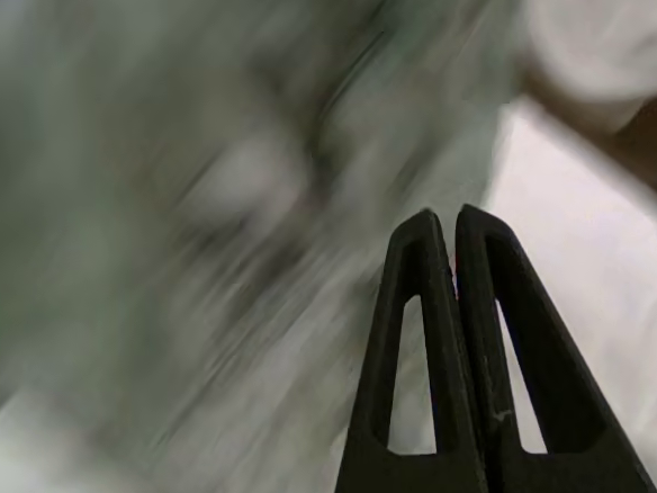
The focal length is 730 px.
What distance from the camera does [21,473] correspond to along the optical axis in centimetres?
60.9

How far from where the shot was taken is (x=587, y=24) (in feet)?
3.895

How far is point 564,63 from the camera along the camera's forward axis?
1220mm

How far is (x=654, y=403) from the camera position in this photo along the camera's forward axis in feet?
1.879
